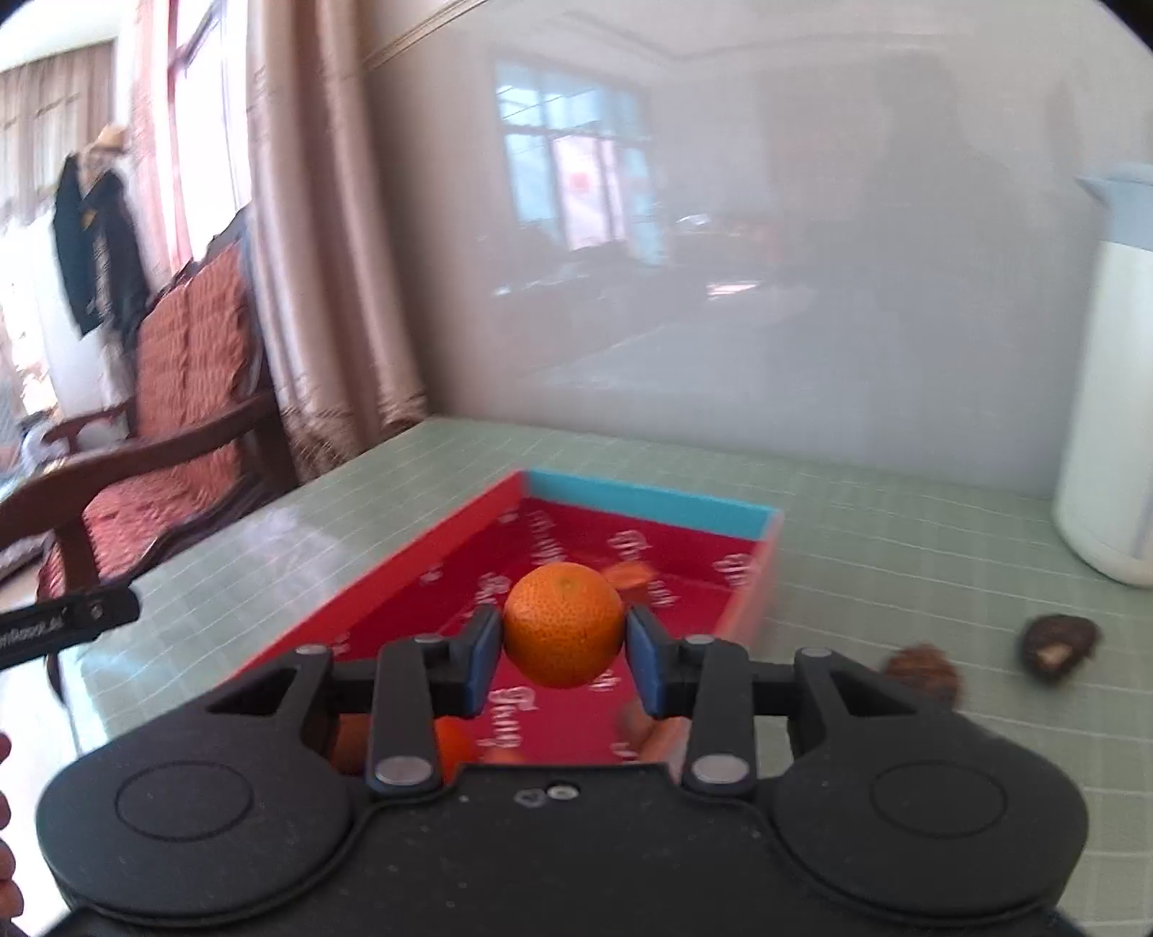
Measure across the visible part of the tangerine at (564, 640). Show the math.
True size ≈ 3.0 cm
Endpoints: (564, 562), (564, 687)
Apparent size = 687 - 562 = 125 px
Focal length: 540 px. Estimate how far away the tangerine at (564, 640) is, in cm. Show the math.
Depth = focal length * true size / apparent size = 540 * 3.0 / 125 = 13.0 cm
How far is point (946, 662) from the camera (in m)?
0.176
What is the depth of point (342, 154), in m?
0.517
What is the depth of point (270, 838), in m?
0.040
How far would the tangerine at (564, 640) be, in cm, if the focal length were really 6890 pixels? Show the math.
Depth = focal length * true size / apparent size = 6890 * 3.0 / 125 = 165.4 cm
